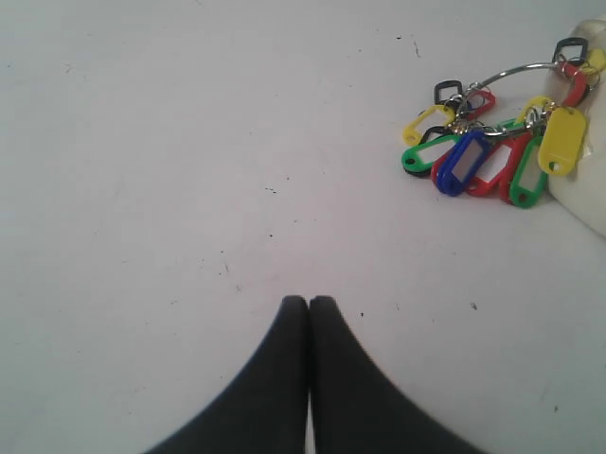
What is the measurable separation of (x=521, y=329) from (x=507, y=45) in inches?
11.87

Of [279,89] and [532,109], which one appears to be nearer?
[532,109]

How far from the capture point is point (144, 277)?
0.279 meters

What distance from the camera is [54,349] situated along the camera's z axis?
0.251 m

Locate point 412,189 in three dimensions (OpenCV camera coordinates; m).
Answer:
(0.076, -0.012, 0.320)

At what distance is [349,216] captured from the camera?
30.6 cm

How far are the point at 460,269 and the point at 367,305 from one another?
2.40 inches

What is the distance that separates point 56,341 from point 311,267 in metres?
0.145

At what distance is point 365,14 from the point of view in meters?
0.500

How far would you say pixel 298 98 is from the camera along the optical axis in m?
0.402

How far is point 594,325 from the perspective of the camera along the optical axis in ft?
0.811

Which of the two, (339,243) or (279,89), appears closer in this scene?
(339,243)

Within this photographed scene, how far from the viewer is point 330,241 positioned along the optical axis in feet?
0.956

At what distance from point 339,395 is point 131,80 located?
422mm

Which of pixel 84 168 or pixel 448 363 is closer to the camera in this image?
pixel 448 363

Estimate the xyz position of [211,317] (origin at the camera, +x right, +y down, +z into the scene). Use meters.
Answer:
(-0.050, 0.061, 0.259)

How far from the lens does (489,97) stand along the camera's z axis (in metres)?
0.381
